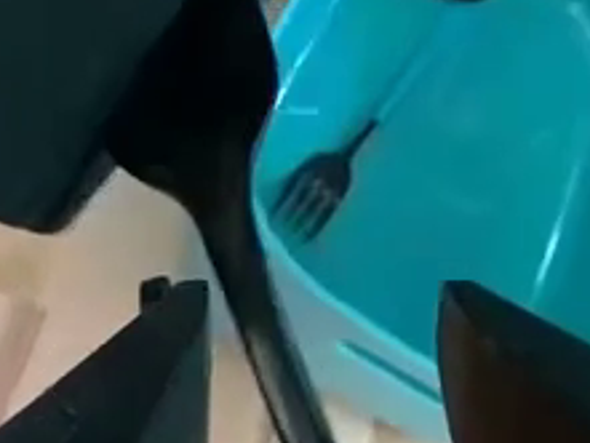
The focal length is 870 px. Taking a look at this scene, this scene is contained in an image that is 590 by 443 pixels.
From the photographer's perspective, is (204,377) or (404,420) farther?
(404,420)

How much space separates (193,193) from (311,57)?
286 millimetres

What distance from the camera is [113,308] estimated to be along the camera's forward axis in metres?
0.32

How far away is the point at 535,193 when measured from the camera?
408mm

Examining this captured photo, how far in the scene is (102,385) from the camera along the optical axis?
0.249 ft

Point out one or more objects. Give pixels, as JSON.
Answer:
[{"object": "thin dark fork", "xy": [295, 412]}]

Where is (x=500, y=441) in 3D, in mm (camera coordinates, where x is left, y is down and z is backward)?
(-21, 23, -93)

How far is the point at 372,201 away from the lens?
0.37m

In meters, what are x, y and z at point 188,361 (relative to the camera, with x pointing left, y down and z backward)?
(0.010, 0.013, -0.083)

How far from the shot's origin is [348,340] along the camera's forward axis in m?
0.25

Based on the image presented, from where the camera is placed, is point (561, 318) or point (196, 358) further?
point (561, 318)

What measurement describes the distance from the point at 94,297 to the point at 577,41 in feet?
0.92

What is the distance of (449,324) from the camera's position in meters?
0.11

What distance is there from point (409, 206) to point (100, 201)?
13.3 cm

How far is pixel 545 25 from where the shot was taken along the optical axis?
1.452 ft

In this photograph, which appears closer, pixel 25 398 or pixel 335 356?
pixel 335 356

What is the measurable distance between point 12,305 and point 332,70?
171mm

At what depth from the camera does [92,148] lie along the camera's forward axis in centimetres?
9.7
